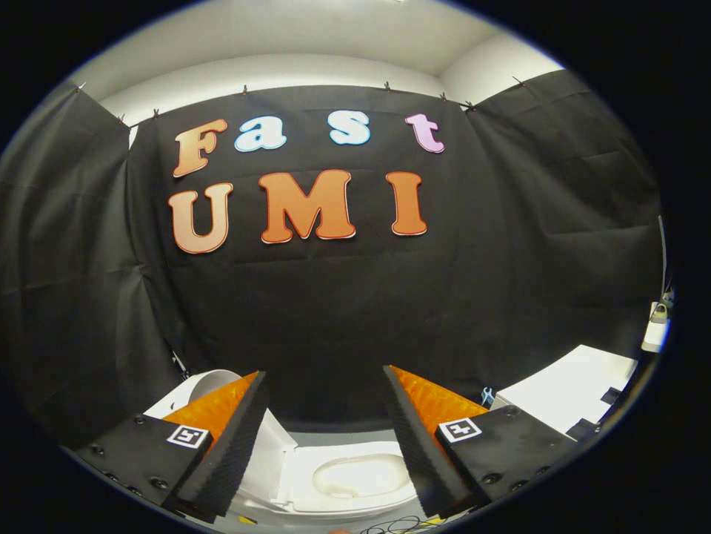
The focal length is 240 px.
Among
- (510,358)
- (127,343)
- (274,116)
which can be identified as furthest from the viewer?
(510,358)

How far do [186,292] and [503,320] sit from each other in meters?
1.56

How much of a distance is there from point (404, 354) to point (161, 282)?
1.22m

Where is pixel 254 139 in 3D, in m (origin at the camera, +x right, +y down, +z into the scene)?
(-0.439, -0.684, 0.905)

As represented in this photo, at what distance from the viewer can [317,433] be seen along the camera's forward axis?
41.49 inches

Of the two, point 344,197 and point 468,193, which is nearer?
point 344,197

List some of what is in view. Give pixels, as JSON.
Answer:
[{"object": "toilet", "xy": [354, 475]}, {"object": "white box", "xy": [569, 389]}]

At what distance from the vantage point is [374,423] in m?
1.05

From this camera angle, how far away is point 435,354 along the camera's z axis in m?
1.04

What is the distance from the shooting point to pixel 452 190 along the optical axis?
106.6cm

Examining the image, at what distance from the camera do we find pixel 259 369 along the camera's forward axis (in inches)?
38.30

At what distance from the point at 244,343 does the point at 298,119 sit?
4.074ft

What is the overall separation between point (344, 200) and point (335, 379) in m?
0.90

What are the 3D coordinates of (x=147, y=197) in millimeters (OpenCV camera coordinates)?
(-1004, -418, 818)

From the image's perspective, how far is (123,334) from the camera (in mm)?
628

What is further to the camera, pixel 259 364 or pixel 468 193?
pixel 468 193

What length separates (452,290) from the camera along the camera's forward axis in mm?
1038

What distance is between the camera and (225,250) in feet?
2.95
